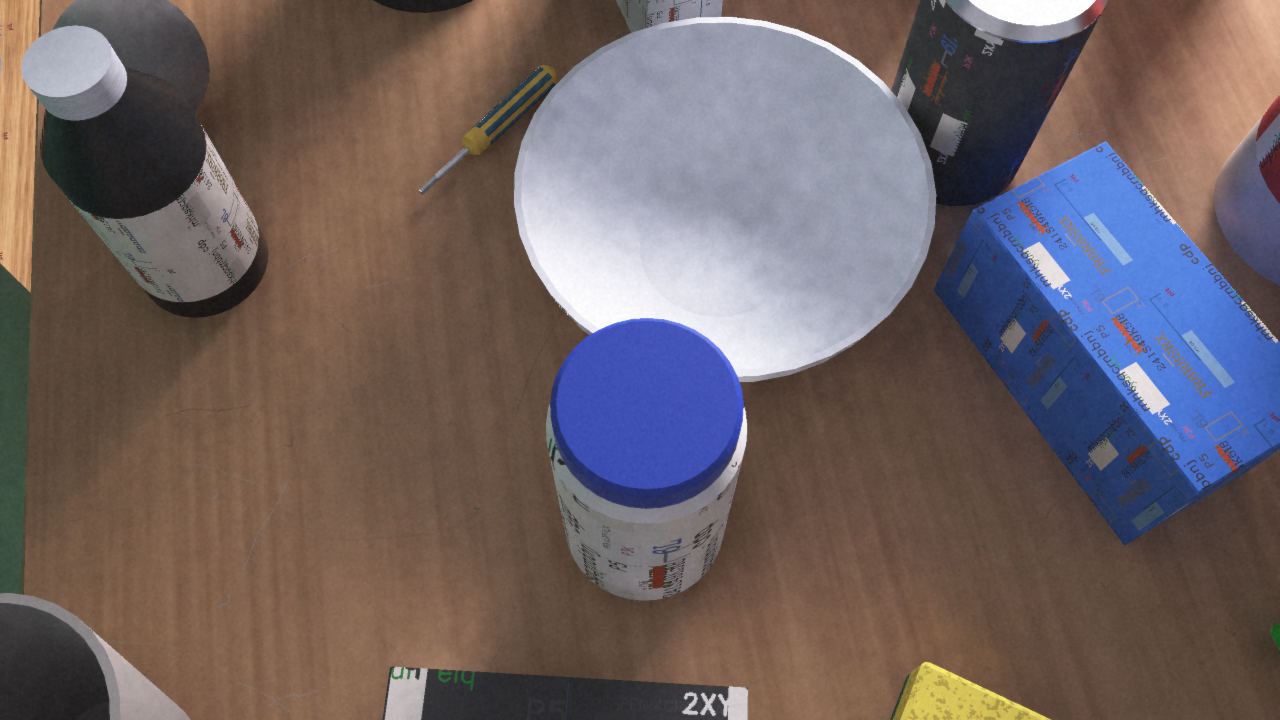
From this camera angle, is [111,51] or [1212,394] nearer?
[111,51]

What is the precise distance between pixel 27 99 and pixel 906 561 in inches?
63.70

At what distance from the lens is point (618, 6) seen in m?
0.582

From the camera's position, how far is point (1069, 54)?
0.441m

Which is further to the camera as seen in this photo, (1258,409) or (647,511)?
(1258,409)

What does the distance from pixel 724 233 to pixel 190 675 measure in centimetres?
28.5

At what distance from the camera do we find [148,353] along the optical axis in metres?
0.504

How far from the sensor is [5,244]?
157.4 centimetres

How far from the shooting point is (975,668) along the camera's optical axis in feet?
1.477

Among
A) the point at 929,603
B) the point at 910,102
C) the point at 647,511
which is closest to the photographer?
the point at 647,511

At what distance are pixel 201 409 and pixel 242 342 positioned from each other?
34 millimetres

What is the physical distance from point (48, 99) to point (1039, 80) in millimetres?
356

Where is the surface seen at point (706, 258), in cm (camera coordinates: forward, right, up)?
(51.9, 2.9, 4.5)

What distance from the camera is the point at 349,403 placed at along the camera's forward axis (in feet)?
1.622

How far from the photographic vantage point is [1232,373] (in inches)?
16.78

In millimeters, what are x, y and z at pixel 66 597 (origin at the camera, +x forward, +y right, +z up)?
(460, -226, -93)

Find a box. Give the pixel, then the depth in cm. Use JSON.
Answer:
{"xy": [1116, 339], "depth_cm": 43.2}

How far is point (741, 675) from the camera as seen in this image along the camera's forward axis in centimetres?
44.9

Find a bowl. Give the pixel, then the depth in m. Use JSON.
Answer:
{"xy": [727, 191], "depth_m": 0.533}
